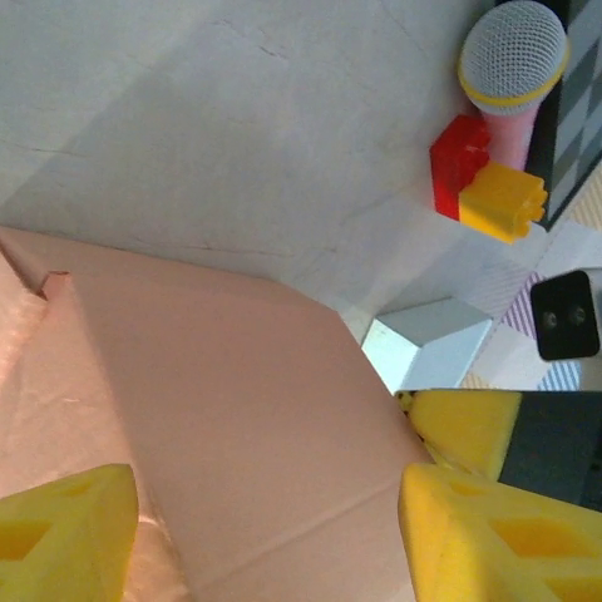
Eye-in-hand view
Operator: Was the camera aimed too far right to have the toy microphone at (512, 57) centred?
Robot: No.
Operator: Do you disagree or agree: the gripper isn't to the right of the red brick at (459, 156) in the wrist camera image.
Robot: Agree.
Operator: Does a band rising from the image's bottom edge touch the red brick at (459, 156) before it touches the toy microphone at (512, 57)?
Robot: Yes.
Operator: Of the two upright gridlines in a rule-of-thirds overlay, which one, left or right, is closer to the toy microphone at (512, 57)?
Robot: Right.
